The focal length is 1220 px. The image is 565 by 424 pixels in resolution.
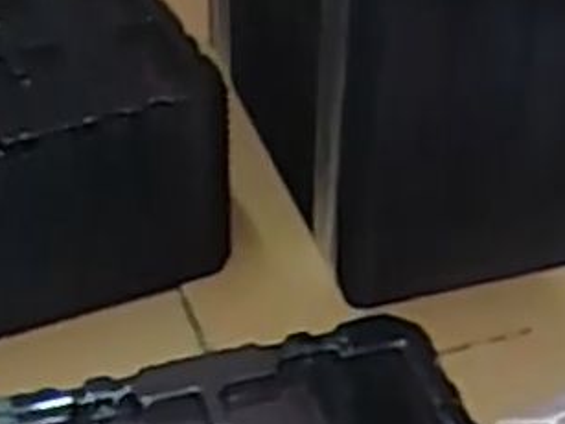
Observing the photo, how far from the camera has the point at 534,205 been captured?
40.13 inches

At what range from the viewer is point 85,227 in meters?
0.75

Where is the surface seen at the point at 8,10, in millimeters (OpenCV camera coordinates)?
(-182, -133, 806)

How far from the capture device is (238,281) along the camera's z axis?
0.81 metres

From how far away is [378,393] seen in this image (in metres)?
0.62

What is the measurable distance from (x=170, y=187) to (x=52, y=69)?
0.409 ft

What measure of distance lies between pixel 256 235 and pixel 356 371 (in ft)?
0.69

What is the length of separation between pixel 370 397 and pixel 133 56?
13.93 inches

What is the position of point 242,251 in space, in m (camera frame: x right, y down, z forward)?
(-0.028, 0.027, 0.813)

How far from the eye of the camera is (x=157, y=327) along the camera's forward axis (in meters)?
0.81

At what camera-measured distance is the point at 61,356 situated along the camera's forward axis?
0.80 metres

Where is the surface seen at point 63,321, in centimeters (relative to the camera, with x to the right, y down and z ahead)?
(-14.3, 7.1, 78.7)

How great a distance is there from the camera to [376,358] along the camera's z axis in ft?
2.02

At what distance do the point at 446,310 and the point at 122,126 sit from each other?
0.826ft

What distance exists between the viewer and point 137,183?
74.8 cm

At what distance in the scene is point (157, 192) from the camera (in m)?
0.76
